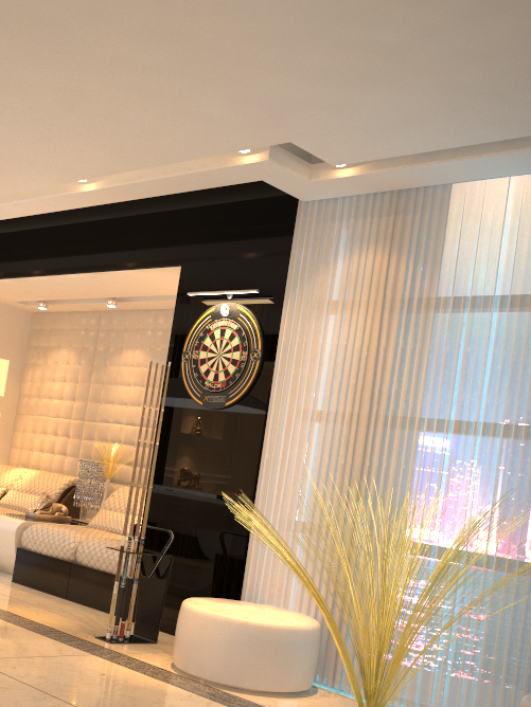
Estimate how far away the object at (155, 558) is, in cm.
540.6
